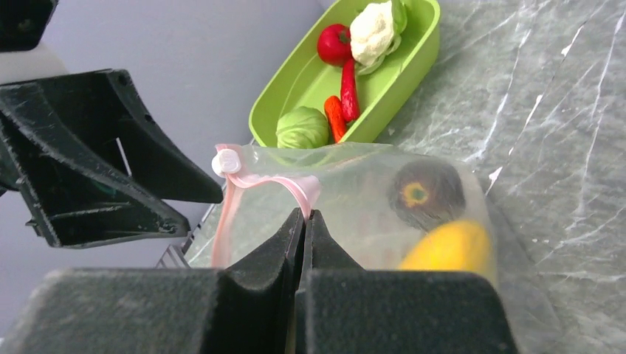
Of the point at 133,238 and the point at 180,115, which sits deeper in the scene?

the point at 180,115

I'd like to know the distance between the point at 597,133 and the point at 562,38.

15.3 cm

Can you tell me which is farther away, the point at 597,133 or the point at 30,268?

the point at 30,268

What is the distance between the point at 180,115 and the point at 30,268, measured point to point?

40.9 cm

